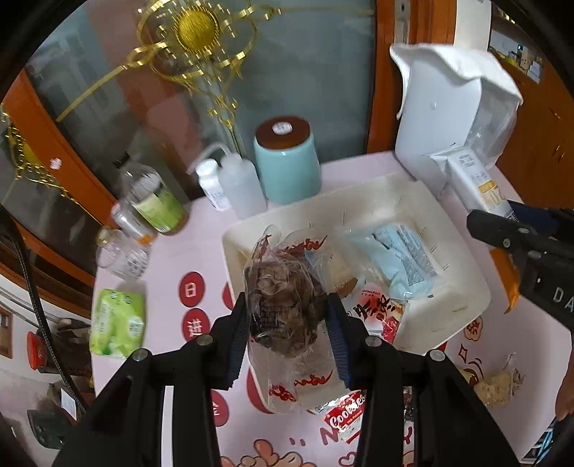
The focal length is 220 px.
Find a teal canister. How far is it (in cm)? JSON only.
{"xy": [286, 155], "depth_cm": 31.0}
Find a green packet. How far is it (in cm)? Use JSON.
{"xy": [118, 315], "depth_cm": 29.9}
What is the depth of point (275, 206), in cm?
41.0
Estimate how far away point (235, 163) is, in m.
0.310
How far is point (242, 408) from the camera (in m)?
0.253
